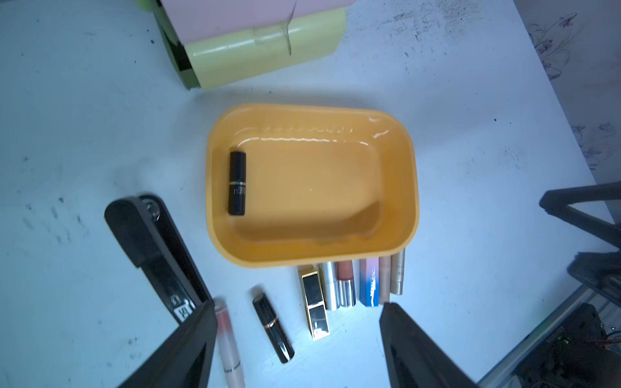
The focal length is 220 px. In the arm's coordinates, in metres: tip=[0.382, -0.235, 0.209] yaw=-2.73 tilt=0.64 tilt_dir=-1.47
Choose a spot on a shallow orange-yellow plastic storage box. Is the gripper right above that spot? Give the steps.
Shallow orange-yellow plastic storage box: pixel (312, 259)
Where the gripper would land: (277, 261)
Error right in the image ≈ 0.037 m
Error up in the image ≈ 0.000 m
Image right, in the arm's axes = (cos(yaw), sin(yaw)) = (cos(-2.73), sin(-2.73)) = (-0.916, -0.400)
Image up, in the arm's axes = (-sin(yaw), cos(yaw)) = (0.400, -0.916)
Move = error right * image right + error up * image up = 0.037 * (-0.916, -0.400) + 0.000 * (0.400, -0.916) = (-0.034, -0.015) m
New position = tip + move = (0.382, -0.235) + (-0.034, -0.015) = (0.348, -0.250) m
Distance to move = sqrt((-0.034)^2 + (-0.015)^2) = 0.037 m
Lined up (within 0.02 m)? 0.037 >= 0.02, so no
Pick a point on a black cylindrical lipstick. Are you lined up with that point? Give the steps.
Black cylindrical lipstick: pixel (237, 183)
Where the gripper would land: (277, 261)
Error right in the image ≈ -0.047 m
Error up in the image ≈ 0.083 m
Image right, in the arm's axes = (cos(yaw), sin(yaw)) = (cos(-2.73), sin(-2.73)) = (-0.916, -0.400)
Image up, in the arm's axes = (-sin(yaw), cos(yaw)) = (0.400, -0.916)
Move = error right * image right + error up * image up = -0.047 * (-0.916, -0.400) + 0.083 * (0.400, -0.916) = (0.076, -0.057) m
New position = tip + move = (0.382, -0.235) + (0.076, -0.057) = (0.458, -0.292) m
Distance to move = sqrt(0.076^2 + (-0.057)^2) = 0.095 m
Lined up (within 0.02 m)? 0.095 >= 0.02, so no
